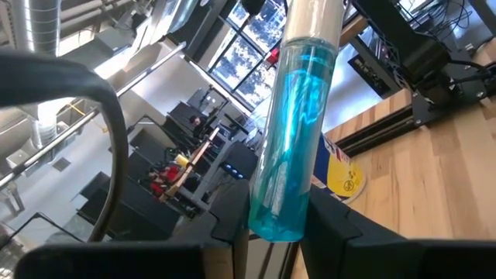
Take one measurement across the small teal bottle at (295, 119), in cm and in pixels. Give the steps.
Actual size ≈ 1.8 cm
Endpoints: (269, 114), (321, 124)
Size in the image = √((321 - 269)² + (124 - 114)²) = 53 px
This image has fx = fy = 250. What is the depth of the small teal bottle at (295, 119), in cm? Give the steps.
Distance from the camera = focal length · actual size / size in the image = 250 · 1.8 / 53 = 8.5 cm
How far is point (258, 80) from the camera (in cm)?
512.8
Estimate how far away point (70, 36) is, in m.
3.134
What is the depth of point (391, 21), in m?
0.432
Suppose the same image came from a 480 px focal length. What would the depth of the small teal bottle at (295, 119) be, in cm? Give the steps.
Distance from the camera = focal length · actual size / size in the image = 480 · 1.8 / 53 = 16.3 cm
